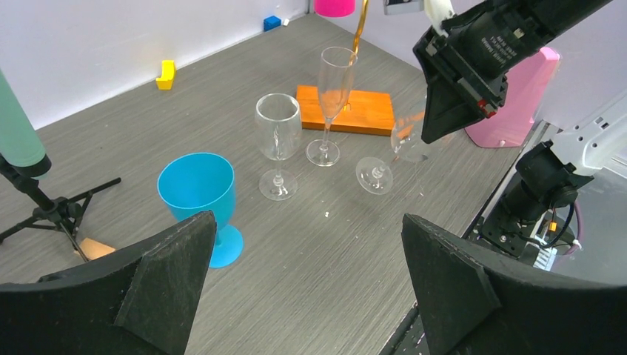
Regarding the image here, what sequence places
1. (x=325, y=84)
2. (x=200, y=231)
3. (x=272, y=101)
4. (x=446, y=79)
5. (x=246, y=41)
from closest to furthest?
1. (x=200, y=231)
2. (x=446, y=79)
3. (x=272, y=101)
4. (x=325, y=84)
5. (x=246, y=41)

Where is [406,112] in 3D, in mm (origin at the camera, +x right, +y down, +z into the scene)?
(213, -150, 734)

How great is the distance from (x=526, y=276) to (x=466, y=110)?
0.297 m

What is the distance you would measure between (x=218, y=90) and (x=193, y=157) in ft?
1.251

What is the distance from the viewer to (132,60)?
2.249 ft

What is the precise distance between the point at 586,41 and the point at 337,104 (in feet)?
1.747

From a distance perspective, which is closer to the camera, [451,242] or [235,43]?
[451,242]

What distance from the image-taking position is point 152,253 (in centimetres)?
9.2

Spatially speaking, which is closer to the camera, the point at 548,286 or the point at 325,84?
the point at 548,286

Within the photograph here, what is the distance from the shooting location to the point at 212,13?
768mm

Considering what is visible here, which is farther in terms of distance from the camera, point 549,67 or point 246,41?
point 246,41

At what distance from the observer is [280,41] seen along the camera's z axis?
2.854 feet

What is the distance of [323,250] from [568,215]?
45.2cm

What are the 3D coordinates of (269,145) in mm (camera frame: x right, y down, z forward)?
(-62, -45, 454)

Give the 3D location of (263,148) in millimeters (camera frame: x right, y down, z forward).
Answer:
(-73, -42, 467)

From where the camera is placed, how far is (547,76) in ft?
1.858

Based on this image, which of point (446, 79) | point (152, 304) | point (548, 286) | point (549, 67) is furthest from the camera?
point (549, 67)

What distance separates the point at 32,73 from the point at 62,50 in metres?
0.064

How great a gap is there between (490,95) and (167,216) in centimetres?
47.8

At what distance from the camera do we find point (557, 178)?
1.515 ft

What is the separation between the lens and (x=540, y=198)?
1.604ft

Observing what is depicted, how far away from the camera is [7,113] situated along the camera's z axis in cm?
26.9

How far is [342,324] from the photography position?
440 millimetres
